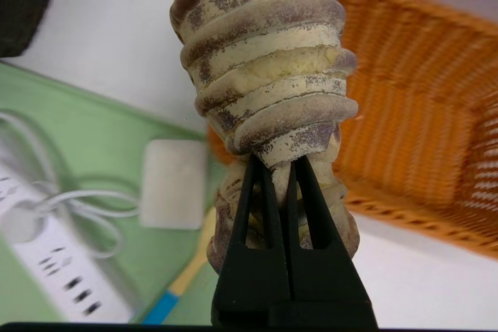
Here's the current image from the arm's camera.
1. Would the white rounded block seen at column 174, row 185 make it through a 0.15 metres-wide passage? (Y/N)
Y.
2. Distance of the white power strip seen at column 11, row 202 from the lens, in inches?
10.7 inches.
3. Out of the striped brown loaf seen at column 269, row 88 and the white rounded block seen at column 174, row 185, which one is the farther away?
The white rounded block.
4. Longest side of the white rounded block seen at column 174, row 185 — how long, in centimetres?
8.5 centimetres.
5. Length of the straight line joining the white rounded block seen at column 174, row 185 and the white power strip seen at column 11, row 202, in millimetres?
149 millimetres.
